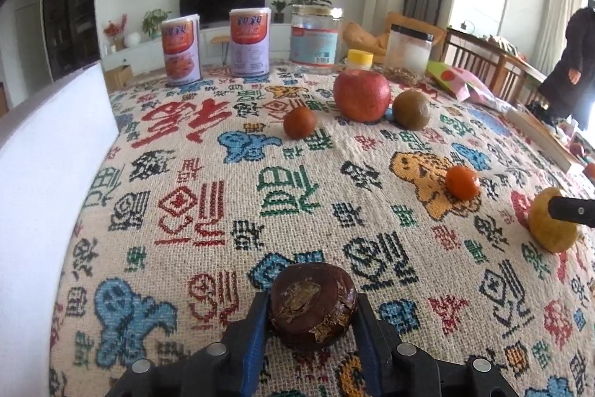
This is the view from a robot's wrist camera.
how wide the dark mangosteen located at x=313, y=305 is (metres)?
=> The dark mangosteen located at x=313, y=305 has a width of 0.035 metres.
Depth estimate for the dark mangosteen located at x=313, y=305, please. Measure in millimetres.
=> In this image, the depth of the dark mangosteen located at x=313, y=305 is roughly 103 millimetres.
